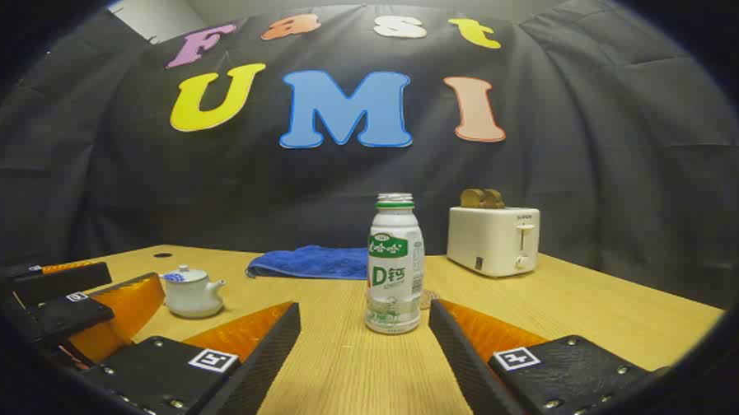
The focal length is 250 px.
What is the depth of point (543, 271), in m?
0.434
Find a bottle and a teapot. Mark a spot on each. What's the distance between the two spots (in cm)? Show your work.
Bottle: pixel (395, 265), depth ≈ 25.2 cm
Teapot: pixel (193, 292), depth ≈ 25.3 cm
Gap in the image plane ≈ 24.7 cm
Depth gap = 25.3 - 25.2 = 0.1 cm
Straight-line distance = √(gap in the image plane² + depth gap²) = √(24.7² + 0.1²) = 24.7 cm
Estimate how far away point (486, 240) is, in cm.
43.4
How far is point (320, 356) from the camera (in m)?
0.212
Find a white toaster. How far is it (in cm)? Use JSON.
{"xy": [493, 239], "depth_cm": 41.8}
